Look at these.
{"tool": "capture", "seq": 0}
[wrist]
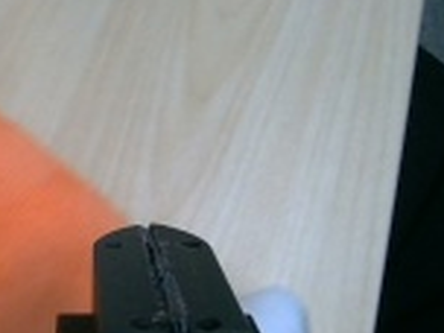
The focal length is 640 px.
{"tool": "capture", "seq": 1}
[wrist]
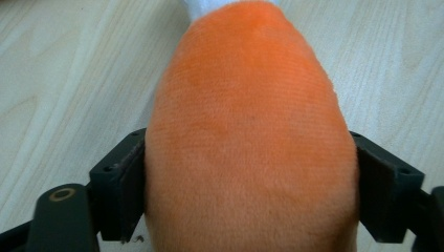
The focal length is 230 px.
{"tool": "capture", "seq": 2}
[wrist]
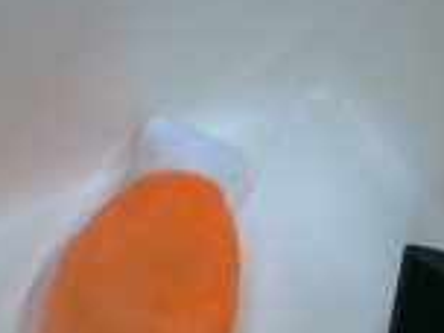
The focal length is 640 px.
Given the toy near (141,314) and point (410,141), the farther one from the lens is point (410,141).
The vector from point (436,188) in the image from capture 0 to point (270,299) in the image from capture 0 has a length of 8 in.
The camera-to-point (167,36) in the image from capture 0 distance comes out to 8 in.
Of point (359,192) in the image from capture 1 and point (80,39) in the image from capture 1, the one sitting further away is point (80,39) in the image from capture 1.
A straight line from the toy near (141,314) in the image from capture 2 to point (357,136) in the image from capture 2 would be 6 in long.
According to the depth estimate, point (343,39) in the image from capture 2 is 13 in from the camera.
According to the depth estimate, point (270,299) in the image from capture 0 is 7 in from the camera.
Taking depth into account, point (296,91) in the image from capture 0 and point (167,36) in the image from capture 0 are 2 in apart.
